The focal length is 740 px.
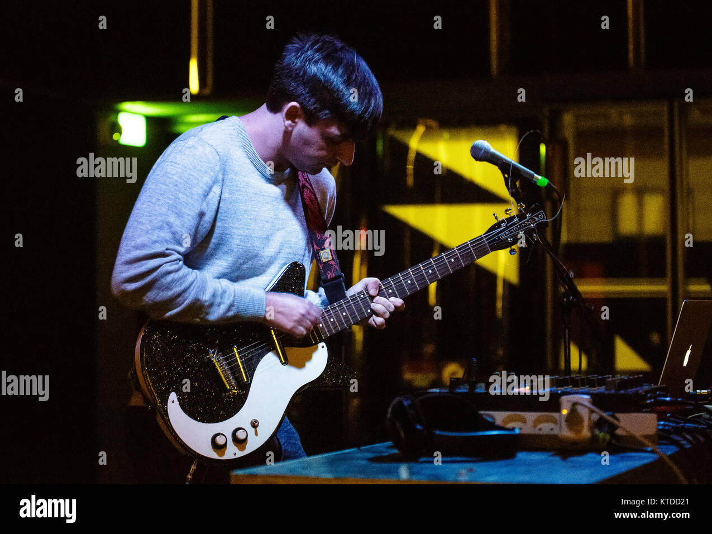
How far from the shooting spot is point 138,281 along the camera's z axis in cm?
173

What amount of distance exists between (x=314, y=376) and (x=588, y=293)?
2832 mm

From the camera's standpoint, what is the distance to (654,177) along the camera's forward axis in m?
4.36

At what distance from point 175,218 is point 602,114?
3.38 metres

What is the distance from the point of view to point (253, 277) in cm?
196

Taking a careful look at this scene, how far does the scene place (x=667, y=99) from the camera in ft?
14.1

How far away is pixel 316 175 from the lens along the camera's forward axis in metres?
2.21

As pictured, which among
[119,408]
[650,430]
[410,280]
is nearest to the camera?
[650,430]

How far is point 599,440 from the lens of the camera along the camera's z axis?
1678mm

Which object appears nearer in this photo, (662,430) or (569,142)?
(662,430)

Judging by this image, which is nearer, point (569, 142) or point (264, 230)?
point (264, 230)

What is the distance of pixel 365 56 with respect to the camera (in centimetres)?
373

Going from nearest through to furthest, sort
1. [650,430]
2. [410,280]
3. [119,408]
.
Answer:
[650,430] < [410,280] < [119,408]

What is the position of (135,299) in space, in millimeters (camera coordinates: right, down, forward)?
(-522, 76, 1742)

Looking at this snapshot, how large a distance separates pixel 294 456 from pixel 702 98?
3.43 metres

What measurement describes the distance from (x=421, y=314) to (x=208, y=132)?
271 cm

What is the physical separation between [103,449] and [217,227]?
8.90 feet

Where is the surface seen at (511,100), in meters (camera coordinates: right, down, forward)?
(0.90, -0.96, 4.24)

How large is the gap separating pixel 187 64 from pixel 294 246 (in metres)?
2.22

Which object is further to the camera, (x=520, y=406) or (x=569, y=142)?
(x=569, y=142)

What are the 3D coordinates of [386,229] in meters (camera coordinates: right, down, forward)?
(0.19, -0.23, 4.54)

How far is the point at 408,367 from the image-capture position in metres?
4.41

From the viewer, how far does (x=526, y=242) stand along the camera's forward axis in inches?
88.8
